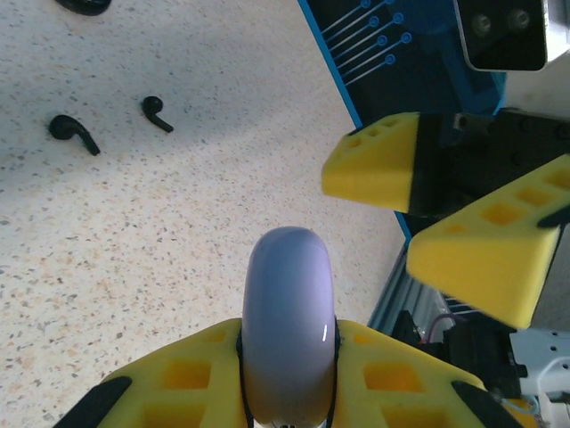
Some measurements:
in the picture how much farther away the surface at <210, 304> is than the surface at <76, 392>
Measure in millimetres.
87
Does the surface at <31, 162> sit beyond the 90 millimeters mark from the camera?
yes
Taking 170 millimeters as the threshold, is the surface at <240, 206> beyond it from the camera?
yes
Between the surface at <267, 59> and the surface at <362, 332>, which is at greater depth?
surface at <267, 59>
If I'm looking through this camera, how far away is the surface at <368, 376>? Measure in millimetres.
67
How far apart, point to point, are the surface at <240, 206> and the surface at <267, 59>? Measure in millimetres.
240
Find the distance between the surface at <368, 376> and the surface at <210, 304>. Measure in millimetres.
224
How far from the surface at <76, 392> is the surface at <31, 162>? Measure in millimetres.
135
